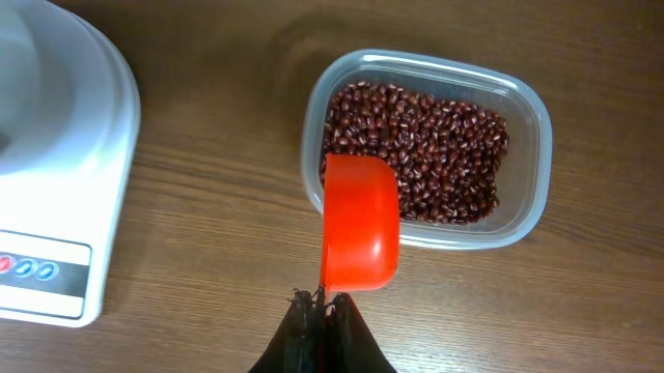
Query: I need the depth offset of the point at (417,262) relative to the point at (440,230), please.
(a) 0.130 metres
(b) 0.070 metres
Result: (b)
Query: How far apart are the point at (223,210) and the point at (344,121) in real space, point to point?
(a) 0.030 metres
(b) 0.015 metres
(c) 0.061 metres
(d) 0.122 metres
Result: (d)
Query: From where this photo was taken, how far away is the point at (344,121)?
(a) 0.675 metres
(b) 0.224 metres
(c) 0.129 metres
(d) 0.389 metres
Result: (b)
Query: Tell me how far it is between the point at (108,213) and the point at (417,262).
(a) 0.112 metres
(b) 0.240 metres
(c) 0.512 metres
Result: (b)
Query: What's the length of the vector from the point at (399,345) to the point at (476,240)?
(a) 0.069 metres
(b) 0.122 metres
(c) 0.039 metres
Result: (b)
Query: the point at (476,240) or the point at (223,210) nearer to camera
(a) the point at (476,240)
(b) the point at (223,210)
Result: (a)
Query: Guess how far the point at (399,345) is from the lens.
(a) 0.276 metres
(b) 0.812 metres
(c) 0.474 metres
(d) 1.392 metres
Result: (a)
